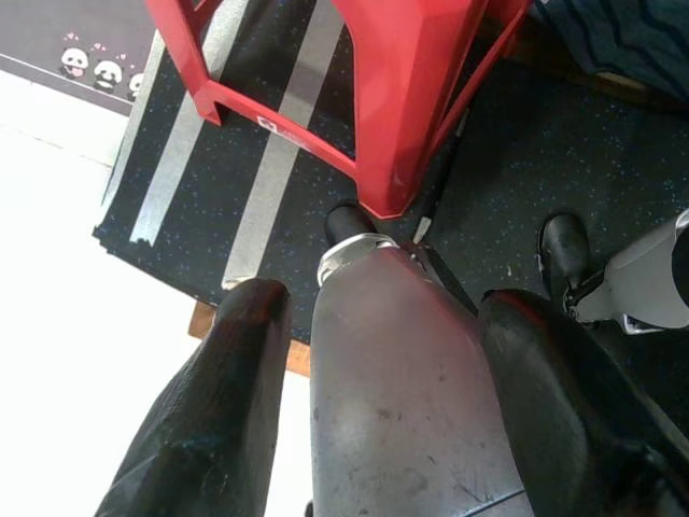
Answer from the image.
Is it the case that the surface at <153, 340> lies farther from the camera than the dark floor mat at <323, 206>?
yes
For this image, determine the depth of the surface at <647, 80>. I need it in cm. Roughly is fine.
58
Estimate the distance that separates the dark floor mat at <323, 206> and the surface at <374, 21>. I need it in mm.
418
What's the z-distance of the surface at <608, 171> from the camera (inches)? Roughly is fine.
25
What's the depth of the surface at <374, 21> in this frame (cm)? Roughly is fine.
23
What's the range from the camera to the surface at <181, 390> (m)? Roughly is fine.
0.06
